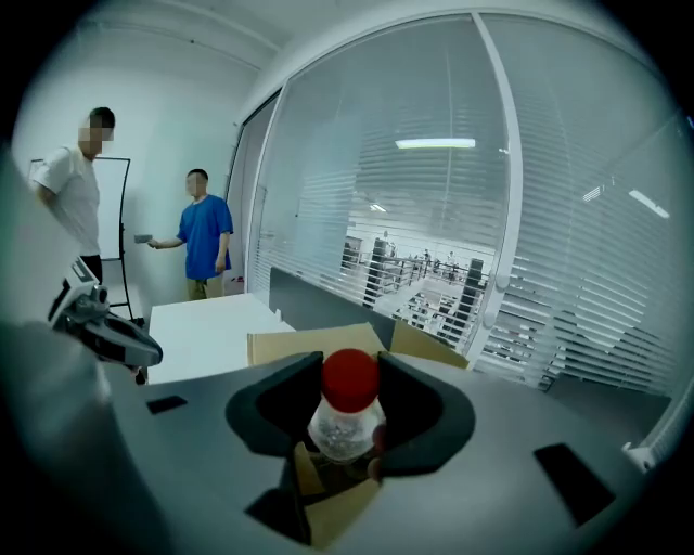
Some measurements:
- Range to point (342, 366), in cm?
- Approx. 9.2 centimetres
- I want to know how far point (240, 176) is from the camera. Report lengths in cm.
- Approx. 168.2 centimetres
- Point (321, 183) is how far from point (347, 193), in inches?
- Approx. 6.2 inches
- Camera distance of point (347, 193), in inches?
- Approx. 22.8 inches
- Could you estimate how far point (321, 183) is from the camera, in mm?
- Approx. 649 millimetres
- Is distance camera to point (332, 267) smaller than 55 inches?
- Yes
